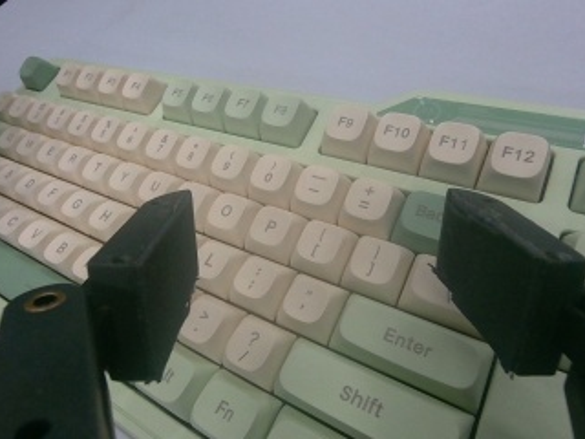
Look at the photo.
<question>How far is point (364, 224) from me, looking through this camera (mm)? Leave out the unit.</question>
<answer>126</answer>
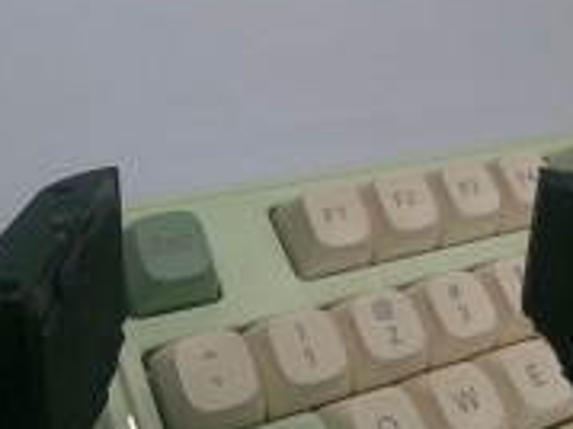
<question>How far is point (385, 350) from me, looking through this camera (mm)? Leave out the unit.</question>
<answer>137</answer>
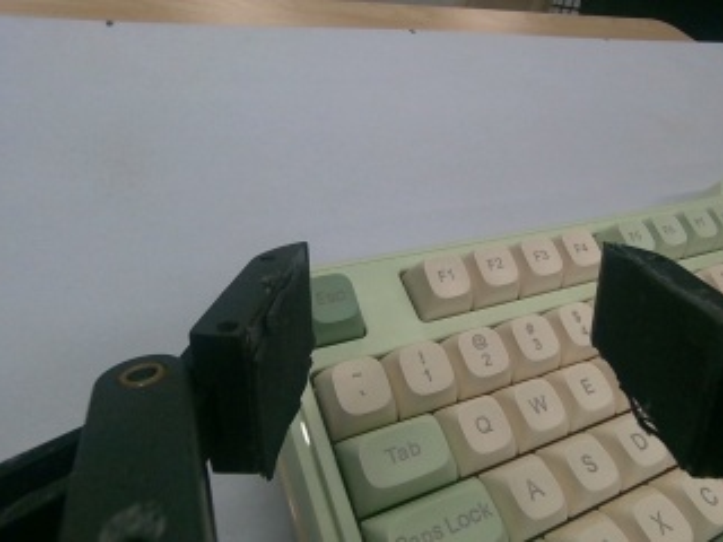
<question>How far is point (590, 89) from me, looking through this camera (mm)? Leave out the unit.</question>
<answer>349</answer>
